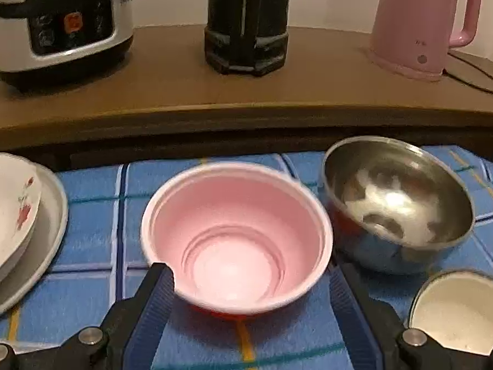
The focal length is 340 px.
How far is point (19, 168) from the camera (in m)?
0.25
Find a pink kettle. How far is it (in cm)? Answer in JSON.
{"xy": [411, 37], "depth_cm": 45.1}
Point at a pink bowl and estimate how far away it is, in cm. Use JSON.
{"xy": [244, 237], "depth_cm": 25.6}
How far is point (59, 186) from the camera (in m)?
0.27
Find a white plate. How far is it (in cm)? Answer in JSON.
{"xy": [50, 225], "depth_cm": 24.4}
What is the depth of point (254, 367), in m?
0.18
